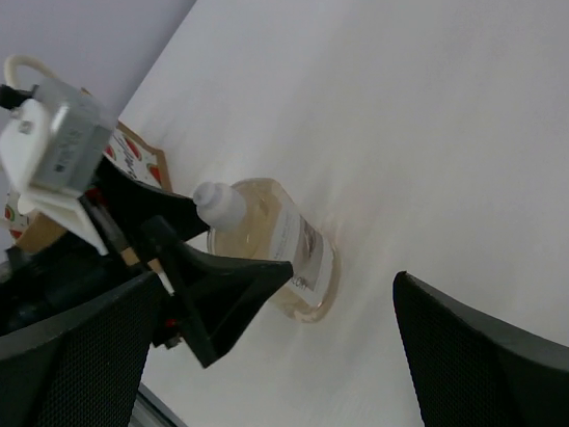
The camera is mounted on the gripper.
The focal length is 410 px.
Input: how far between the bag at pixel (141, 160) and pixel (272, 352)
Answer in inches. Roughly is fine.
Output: Straight line: 13 in.
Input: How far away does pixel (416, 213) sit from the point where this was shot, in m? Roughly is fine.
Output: Roughly 0.40 m.
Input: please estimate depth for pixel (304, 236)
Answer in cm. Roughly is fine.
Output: Approximately 33 cm.
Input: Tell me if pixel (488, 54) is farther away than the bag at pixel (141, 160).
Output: No.
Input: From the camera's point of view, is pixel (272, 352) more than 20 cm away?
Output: Yes.
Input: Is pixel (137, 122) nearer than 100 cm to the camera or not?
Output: Yes.
